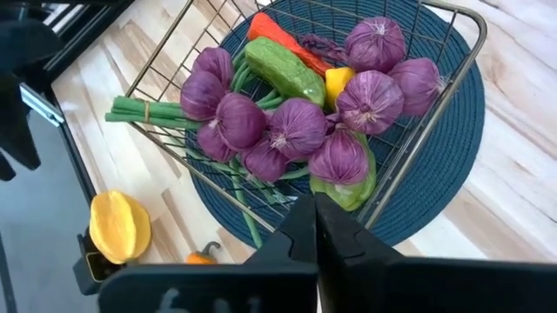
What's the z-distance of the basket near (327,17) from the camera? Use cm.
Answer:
Approx. 39.6 cm.
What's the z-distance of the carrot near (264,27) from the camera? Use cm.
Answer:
Approx. 34.4 cm.
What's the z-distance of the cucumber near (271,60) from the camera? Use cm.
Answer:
Approx. 30.8 cm.
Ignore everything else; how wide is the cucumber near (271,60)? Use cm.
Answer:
Approx. 4.3 cm.
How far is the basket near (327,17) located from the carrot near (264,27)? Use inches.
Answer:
Approx. 4.2 in.
